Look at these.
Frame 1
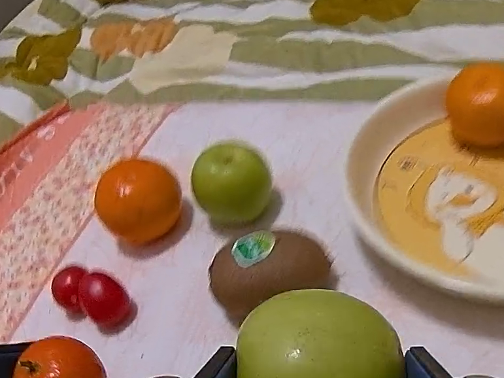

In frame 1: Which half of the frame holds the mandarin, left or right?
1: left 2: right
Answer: 2
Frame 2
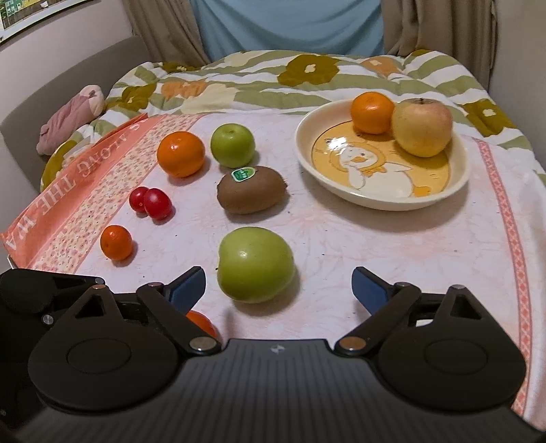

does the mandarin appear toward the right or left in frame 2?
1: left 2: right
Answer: 2
